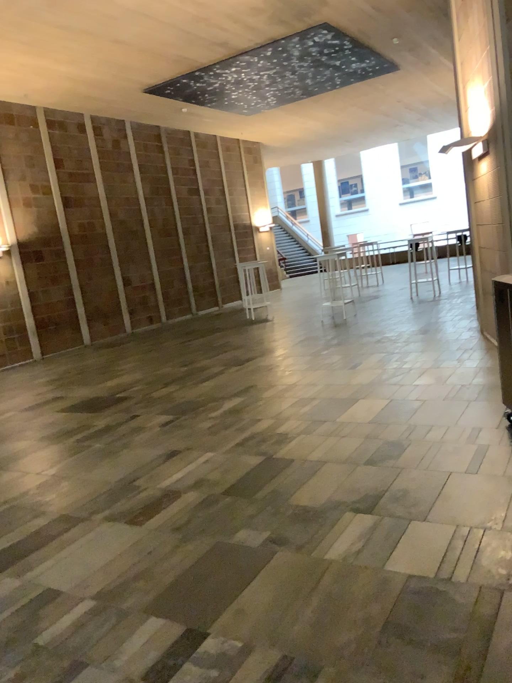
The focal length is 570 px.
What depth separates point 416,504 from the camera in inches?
117

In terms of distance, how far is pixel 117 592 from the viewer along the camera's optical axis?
2.57m

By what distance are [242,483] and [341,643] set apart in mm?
1605

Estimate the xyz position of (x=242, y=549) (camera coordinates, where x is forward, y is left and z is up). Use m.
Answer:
(2.78, 0.07, -1.03)

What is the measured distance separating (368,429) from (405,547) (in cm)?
165

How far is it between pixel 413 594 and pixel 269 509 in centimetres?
107

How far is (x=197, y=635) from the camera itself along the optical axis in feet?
7.19

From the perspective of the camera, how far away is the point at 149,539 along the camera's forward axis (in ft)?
9.92

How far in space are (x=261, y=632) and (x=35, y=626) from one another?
3.32ft

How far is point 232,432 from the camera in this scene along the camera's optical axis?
4633 mm

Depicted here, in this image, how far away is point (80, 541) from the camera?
122 inches

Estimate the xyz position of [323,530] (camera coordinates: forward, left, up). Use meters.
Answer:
(2.84, -0.33, -0.96)

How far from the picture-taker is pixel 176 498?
11.5 ft

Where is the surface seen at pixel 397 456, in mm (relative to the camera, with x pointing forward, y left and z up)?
(3627, -899, -747)

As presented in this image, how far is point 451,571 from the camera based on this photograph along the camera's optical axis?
92.9 inches

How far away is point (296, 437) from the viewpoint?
4.28 m

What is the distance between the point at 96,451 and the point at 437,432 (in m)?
2.67
